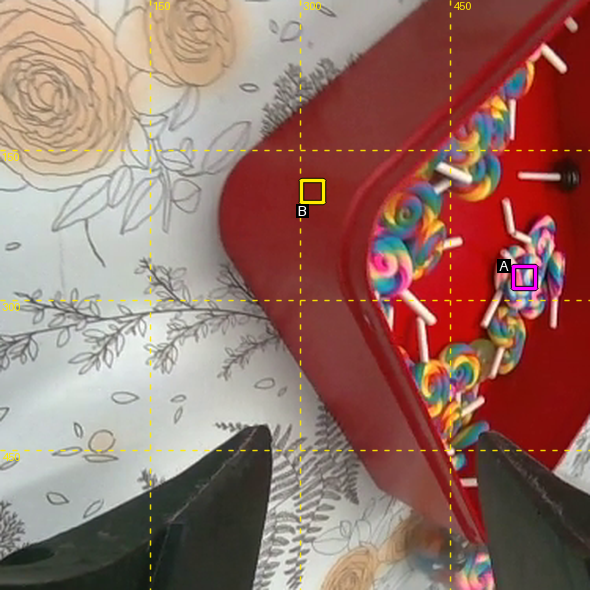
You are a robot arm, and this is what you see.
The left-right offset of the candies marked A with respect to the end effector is 7.1 cm right.
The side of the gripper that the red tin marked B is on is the left.
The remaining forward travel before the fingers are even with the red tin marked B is 5.3 cm.
